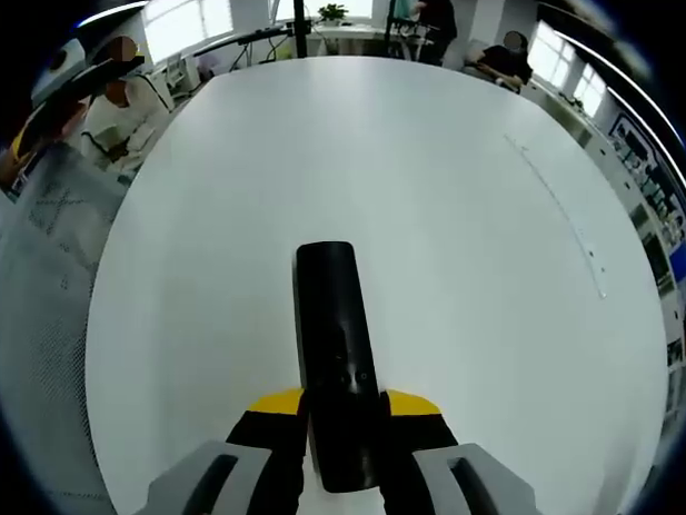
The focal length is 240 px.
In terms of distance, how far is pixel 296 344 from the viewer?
131 mm

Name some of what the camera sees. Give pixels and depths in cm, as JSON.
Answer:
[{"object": "black remote", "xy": [334, 358], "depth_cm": 11.0}]

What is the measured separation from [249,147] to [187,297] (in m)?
0.17

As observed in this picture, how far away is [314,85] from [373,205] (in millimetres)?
307

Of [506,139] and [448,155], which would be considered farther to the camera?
[506,139]

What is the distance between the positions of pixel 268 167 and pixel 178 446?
0.25m

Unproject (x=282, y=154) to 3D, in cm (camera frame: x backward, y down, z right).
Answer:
(-21.8, -10.6, -6.0)

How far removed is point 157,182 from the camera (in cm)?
20.7

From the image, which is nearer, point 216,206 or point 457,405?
point 457,405

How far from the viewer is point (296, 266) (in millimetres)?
157

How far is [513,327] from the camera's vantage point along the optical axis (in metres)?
0.14

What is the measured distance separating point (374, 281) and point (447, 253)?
0.208 ft

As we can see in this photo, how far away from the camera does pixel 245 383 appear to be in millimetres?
118

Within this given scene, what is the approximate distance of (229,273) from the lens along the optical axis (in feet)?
0.50

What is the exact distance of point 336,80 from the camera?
13.50 inches

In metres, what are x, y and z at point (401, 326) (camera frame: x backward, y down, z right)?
(-0.138, 0.042, 0.037)

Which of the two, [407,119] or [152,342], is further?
[407,119]

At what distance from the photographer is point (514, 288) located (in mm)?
153
